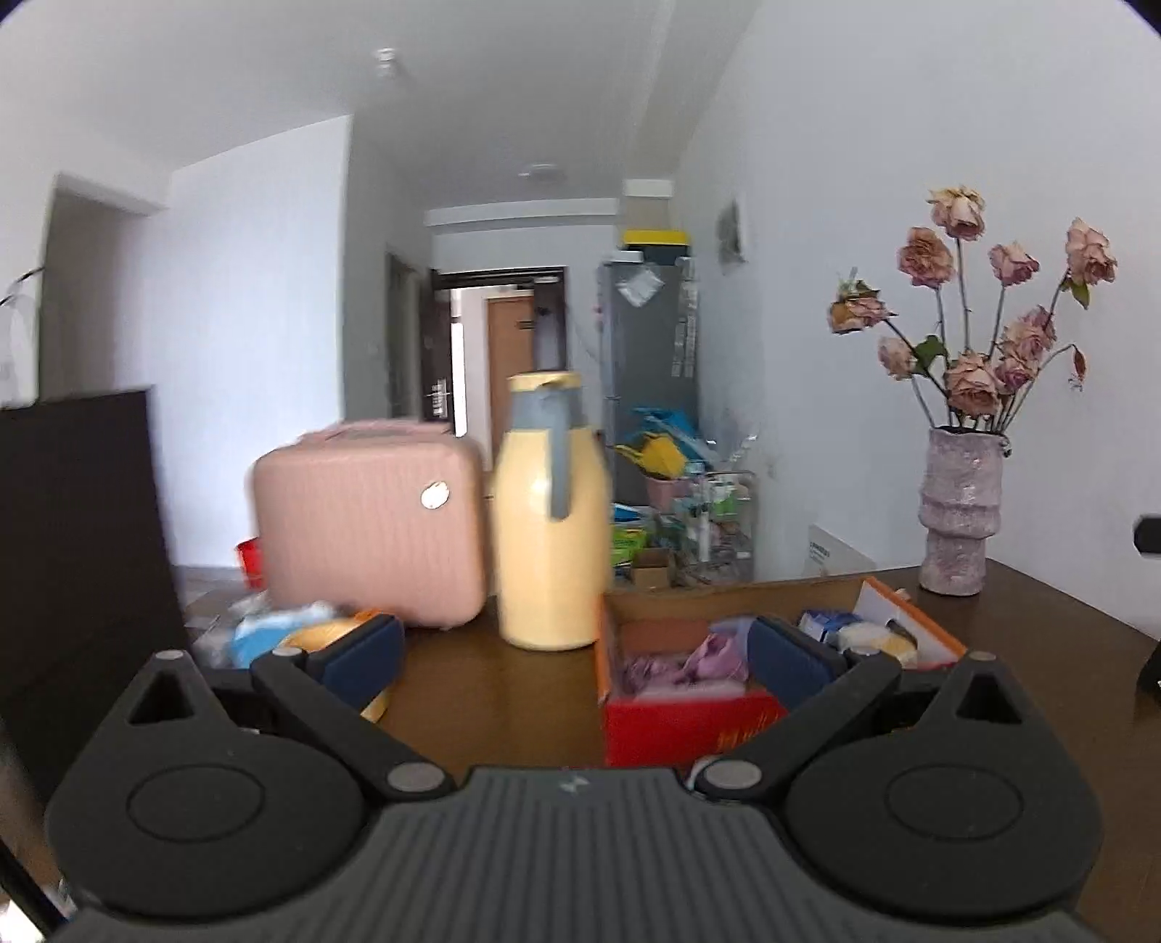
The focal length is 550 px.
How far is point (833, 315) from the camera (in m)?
0.531
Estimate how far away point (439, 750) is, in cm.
41.9
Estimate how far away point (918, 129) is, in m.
0.820
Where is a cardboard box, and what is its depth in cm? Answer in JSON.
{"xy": [651, 731], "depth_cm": 37.8}
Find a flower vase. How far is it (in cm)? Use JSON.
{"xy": [965, 463], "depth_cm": 61.2}
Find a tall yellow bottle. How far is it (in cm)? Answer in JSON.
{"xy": [550, 486], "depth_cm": 54.6}
